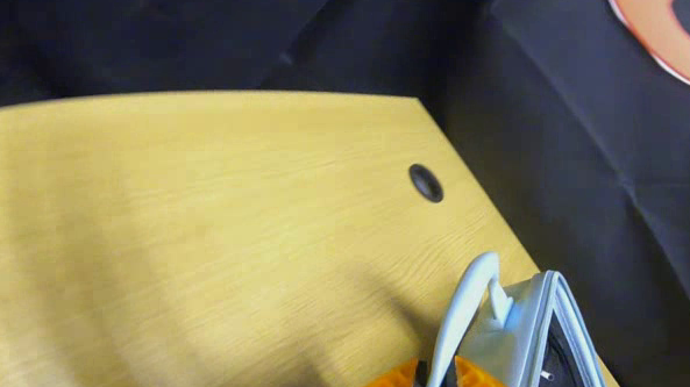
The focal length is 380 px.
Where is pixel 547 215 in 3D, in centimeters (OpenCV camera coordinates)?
(26.3, 3.3, 43.0)

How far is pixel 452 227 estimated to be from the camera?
0.366m

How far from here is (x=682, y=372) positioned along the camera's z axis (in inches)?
12.78

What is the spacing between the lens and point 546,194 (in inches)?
16.73

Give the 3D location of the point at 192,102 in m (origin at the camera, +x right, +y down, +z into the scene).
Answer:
(-0.112, -0.071, 0.242)

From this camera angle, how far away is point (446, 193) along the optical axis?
40.1cm

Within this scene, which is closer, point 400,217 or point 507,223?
point 400,217

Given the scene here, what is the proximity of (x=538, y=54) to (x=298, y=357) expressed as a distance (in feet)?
1.494

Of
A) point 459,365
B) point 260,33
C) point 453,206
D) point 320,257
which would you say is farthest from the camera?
point 260,33

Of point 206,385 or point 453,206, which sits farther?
point 453,206

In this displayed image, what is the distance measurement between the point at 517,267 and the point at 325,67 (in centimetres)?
45.3

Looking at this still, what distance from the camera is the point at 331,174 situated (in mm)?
294

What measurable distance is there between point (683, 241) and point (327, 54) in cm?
61.6

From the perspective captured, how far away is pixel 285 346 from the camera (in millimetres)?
179

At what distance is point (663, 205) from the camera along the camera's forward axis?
13.03 inches

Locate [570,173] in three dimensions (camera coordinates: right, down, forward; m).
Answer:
(0.280, -0.030, 0.400)

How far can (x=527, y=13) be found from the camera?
38.6 cm

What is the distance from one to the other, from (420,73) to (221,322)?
46.5 cm

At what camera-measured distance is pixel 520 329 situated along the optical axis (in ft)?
0.515

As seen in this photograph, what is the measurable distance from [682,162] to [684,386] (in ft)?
1.413

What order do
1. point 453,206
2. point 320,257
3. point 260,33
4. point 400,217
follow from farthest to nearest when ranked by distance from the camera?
point 260,33
point 453,206
point 400,217
point 320,257

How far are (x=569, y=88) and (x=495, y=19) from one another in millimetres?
148

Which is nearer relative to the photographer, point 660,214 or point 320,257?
point 320,257
